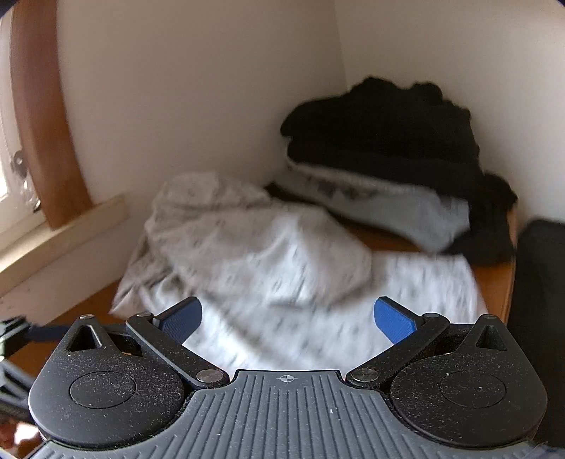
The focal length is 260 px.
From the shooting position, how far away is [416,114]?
12.14 inches

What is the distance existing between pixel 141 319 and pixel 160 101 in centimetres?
32.7

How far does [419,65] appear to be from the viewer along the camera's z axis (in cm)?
41.8

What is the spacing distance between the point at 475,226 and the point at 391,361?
0.988 feet

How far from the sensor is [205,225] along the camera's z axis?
0.932 feet

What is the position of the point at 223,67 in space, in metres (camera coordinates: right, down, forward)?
(-0.102, -0.264, 0.344)

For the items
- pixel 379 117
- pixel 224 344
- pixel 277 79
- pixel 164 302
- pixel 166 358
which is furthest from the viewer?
pixel 277 79

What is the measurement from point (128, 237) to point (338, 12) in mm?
643

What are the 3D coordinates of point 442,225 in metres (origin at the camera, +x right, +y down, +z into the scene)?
(0.184, -0.014, 0.279)

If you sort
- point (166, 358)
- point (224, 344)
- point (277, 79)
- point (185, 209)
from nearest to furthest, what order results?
1. point (166, 358)
2. point (224, 344)
3. point (185, 209)
4. point (277, 79)

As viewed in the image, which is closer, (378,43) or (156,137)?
(156,137)

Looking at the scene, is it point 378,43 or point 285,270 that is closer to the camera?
point 285,270

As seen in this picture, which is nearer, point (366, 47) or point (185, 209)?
point (185, 209)

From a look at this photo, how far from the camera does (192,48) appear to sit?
296 millimetres

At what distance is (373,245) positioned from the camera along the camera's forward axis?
12.39 inches

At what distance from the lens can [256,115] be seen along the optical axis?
1.366 feet

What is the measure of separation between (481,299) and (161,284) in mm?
313

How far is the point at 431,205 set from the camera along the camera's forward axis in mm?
299

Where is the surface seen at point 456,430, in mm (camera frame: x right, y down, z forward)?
(33, 39, 34)

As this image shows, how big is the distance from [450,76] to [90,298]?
2.412ft

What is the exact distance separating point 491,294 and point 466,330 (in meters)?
0.204

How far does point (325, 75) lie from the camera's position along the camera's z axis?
0.501 m

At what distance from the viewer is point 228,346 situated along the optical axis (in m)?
0.191
